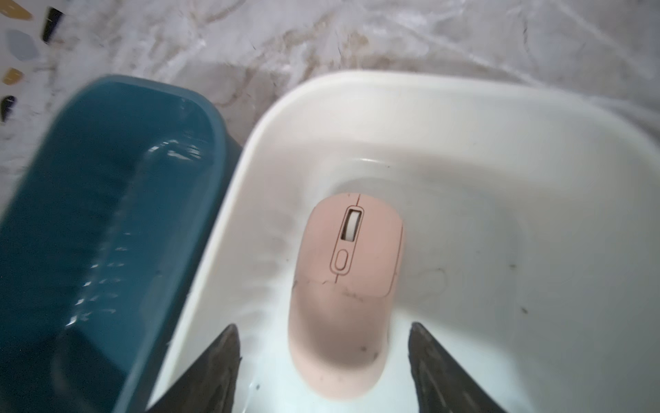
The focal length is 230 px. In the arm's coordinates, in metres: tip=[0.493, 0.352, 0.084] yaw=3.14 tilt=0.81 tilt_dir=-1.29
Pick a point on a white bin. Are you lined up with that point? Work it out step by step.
White bin: pixel (428, 93)
Going straight down, the gripper lands at: (337, 329)
Error right in the image ≈ 0.049 m
Error up in the image ≈ 0.094 m
Image right, in the arm's axes = (cos(yaw), sin(yaw)) = (cos(3.14), sin(3.14)) = (-1.000, 0.002)
Image up, in the arm's axes = (-sin(yaw), cos(yaw)) = (-0.002, -1.000)
Move = error right × image right + error up × image up = 0.049 × (-1.000, 0.002) + 0.094 × (-0.002, -1.000) = (-0.049, -0.094) m
New position = tip + move = (0.493, 0.352) + (-0.049, -0.094) = (0.444, 0.258) m
Distance to move = √((-0.049)² + (-0.094)²) = 0.106 m
Lined up (within 0.02 m)? 0.106 ≥ 0.02, so no
